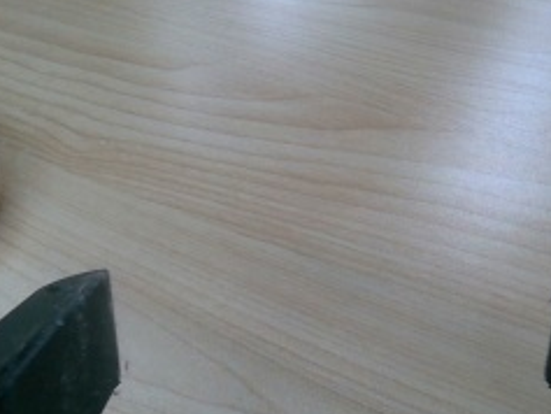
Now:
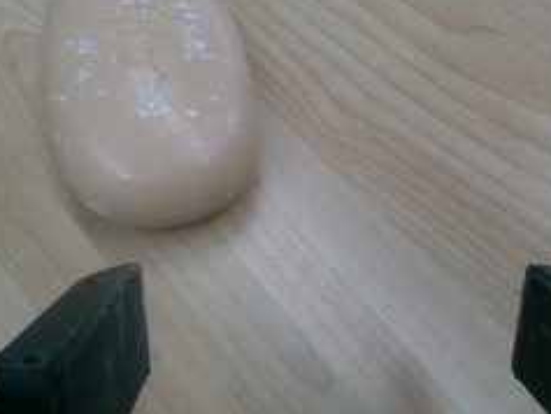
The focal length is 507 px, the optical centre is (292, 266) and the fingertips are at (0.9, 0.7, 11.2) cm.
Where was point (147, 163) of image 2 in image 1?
out of view
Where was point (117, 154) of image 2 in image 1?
out of view
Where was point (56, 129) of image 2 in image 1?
out of view
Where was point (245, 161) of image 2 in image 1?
out of view
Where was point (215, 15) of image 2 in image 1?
out of view
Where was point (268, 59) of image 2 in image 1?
[11, 119]
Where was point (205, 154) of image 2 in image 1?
out of view
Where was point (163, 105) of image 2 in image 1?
out of view
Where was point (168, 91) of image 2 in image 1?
out of view
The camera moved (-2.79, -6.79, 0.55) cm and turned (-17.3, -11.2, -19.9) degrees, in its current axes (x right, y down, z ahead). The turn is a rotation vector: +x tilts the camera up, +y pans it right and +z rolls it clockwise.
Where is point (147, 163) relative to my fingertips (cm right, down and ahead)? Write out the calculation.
Match in image 1: out of view, so can't triangulate
Depth by eye ~ 12.6 cm
Right of the camera = (x - centre x) * depth / focal length = (147 - 292) * 12.6 / 507 = -3.6 cm
Down from the camera = (y - centre y) * depth / focal length = (163 - 266) * 12.6 / 507 = -2.6 cm
From the fingertips = (right, down, depth) - fingertips = (-3.6, -2.6, 12.6) - (0.9, 0.7, 11.2) = (-4.5, -3.3, 1.4) cm
If I closed now, would that point be between the fingertips? no
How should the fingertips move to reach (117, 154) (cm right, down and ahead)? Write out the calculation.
Match in image 1: out of view, so can't triangulate
Depth by eye ~ 12.6 cm
Right of the camera = (x - centre x) * depth / focal length = (117 - 292) * 12.6 / 507 = -4.3 cm
Down from the camera = (y - centre y) * depth / focal length = (154 - 266) * 12.6 / 507 = -2.8 cm
From the fingertips = (right, down, depth) - fingertips = (-4.3, -2.8, 12.6) - (0.9, 0.7, 11.2) = (-5.2, -3.5, 1.4) cm
If I closed now, would that point be between the fingertips? no
